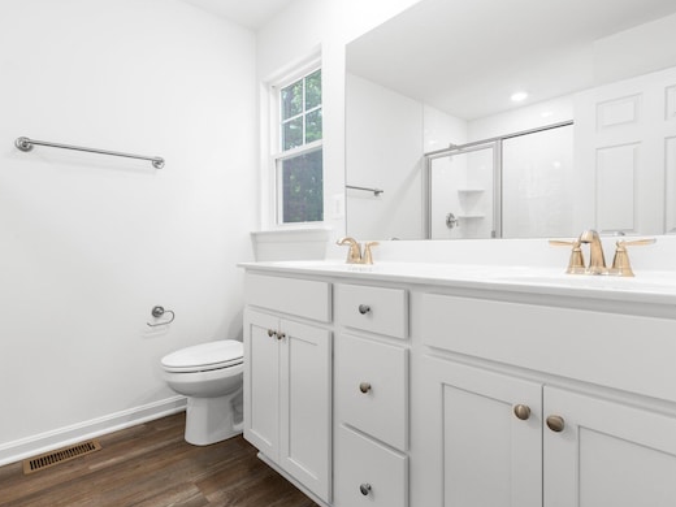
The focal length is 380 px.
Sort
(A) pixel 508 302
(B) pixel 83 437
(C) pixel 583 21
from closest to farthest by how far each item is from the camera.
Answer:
(A) pixel 508 302 → (C) pixel 583 21 → (B) pixel 83 437

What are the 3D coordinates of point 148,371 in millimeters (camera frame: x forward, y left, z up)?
(2114, 1065, -661)

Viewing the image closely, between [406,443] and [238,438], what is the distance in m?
1.18

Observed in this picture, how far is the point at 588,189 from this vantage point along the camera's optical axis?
123 cm

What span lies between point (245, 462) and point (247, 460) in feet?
0.05

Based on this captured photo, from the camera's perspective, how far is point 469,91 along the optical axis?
58.3 inches

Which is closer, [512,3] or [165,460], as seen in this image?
[512,3]

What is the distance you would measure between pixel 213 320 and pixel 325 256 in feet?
2.79

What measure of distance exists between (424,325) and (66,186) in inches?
71.7

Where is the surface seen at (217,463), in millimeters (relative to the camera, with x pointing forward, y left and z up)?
(1692, 537, -933)

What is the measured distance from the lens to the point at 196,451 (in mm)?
1791

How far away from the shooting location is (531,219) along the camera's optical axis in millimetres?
1353

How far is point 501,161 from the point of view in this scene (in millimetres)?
1421

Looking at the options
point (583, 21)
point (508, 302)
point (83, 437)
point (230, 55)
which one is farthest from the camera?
point (230, 55)

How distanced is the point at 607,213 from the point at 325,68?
4.94ft

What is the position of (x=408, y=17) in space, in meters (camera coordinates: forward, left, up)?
(1.62, -0.30, 1.00)

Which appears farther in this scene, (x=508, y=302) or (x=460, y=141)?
(x=460, y=141)

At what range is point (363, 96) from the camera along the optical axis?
6.11ft

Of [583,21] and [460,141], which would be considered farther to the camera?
[460,141]

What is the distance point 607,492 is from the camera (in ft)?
2.43

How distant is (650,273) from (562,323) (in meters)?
0.54

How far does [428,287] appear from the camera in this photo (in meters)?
1.02

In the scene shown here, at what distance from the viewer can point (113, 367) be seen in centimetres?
199
